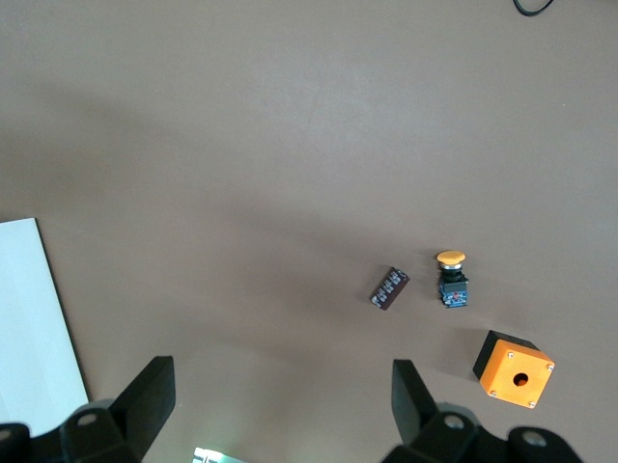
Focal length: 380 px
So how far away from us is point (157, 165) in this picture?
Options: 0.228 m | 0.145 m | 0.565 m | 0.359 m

0.565 m

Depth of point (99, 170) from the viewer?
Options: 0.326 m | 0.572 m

0.572 m

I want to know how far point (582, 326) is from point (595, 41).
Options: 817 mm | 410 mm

410 mm

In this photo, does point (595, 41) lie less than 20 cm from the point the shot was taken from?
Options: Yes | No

No

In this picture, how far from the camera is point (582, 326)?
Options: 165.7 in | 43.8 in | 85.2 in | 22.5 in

22.5 in

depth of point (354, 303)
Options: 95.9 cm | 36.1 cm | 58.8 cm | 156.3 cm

58.8 cm

